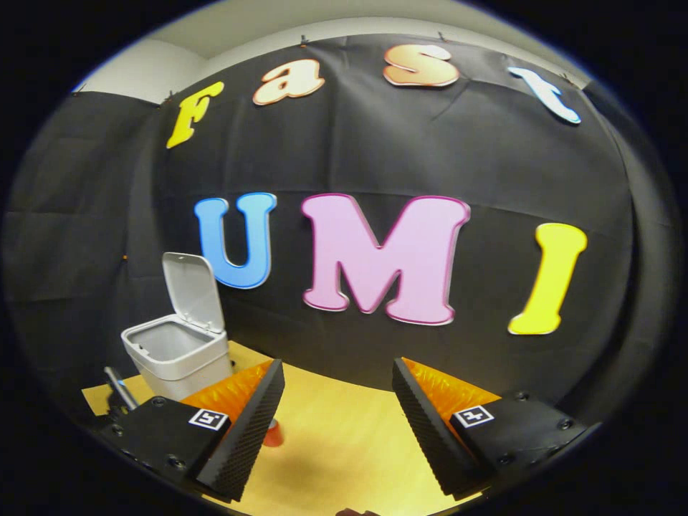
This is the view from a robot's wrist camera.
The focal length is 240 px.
Q1. If I'm looking through this camera, how far away is the point at (260, 151)?
A1. About 601 millimetres

Q2. Calculate the distance from the point at (260, 151) to the point at (398, 337).
A2. About 738 millimetres

Q3. What depth would a depth sensor at the camera report for the point at (400, 341)?
A3. About 570 millimetres

Q4. what is distance of the point at (500, 256) to the camera
A4. About 443 millimetres

Q5. Q: distance between the point at (400, 341) and the point at (490, 150)?
A5. About 606 millimetres

Q6. Estimate depth: the point at (490, 150).
A6. About 404 millimetres

